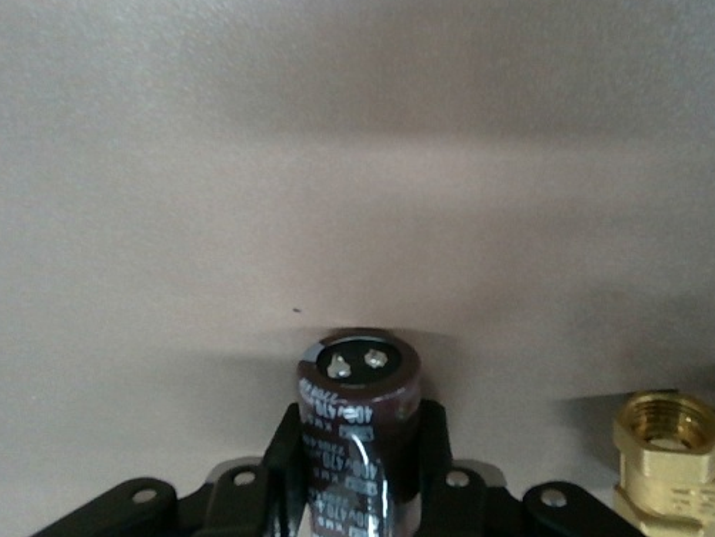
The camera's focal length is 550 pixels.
Estimate how far from the lens point 671,70 is.
[A] 71 millimetres
[B] 115 millimetres
=> B
Give the depth of the dark brown electrolytic capacitor near 355,446 relative to the camera.
[A] 274 millimetres
[B] 132 millimetres
[C] 63 millimetres
=> B
In this picture, how far from the camera is the brass valve near 687,465?
[A] 221 millimetres
[B] 125 millimetres
[C] 390 millimetres
=> B
